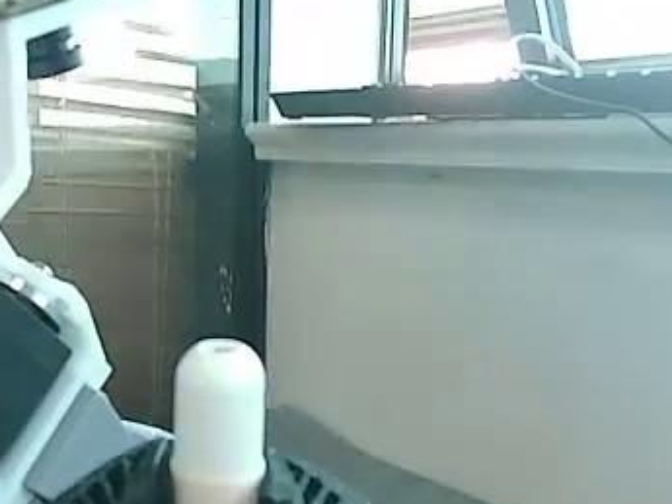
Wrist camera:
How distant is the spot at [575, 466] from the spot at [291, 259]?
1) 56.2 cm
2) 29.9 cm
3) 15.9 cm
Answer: 2
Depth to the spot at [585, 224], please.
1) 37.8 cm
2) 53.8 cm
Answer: 2
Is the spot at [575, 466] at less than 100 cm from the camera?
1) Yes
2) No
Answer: 1
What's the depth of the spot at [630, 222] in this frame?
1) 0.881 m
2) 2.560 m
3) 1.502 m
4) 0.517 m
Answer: 4
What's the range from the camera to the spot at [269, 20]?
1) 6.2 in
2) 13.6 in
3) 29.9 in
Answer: 3
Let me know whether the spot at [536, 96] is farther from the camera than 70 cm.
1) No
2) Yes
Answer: 1
